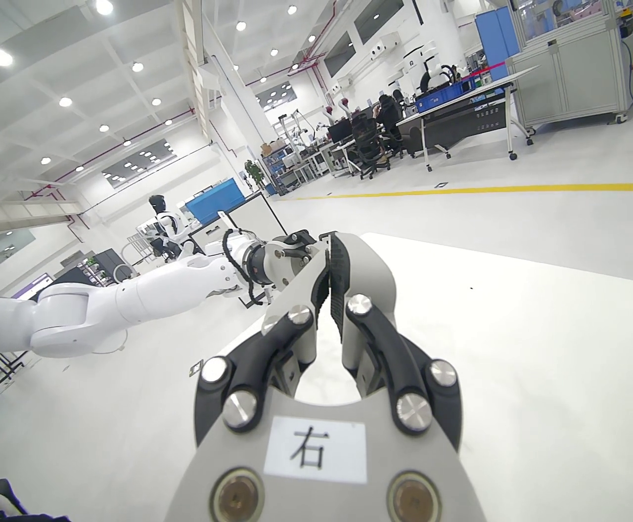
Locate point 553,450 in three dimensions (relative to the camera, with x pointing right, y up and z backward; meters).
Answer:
(0.206, -0.182, -0.195)

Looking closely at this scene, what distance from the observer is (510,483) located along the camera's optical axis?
0.631ft

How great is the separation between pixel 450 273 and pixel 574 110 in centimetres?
318.3

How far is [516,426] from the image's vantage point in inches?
8.83

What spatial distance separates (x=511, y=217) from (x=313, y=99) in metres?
6.978

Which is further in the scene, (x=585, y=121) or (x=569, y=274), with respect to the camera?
(x=585, y=121)

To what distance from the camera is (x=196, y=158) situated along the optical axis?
6.275 metres

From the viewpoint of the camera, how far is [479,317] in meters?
0.343

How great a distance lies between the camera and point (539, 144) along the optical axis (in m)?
2.332

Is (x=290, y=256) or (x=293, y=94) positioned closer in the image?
(x=290, y=256)

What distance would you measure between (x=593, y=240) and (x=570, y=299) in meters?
1.453

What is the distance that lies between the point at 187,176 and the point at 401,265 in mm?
7234

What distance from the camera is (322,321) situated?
0.512 metres

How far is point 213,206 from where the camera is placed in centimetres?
194.8

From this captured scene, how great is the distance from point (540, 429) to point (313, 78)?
8.477 m

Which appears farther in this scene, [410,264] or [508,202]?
[508,202]

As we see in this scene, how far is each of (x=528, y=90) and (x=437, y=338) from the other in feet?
11.120

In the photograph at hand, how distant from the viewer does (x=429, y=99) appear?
273.5cm

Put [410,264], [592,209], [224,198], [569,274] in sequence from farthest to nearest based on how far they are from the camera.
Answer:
[224,198]
[592,209]
[410,264]
[569,274]

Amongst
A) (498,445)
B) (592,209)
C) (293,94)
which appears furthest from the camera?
(293,94)

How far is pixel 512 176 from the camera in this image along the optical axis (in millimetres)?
2110

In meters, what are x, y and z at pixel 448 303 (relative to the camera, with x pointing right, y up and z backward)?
(0.203, -0.087, -0.392)

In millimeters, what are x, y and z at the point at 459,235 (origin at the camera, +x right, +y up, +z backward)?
(1016, 117, -1801)
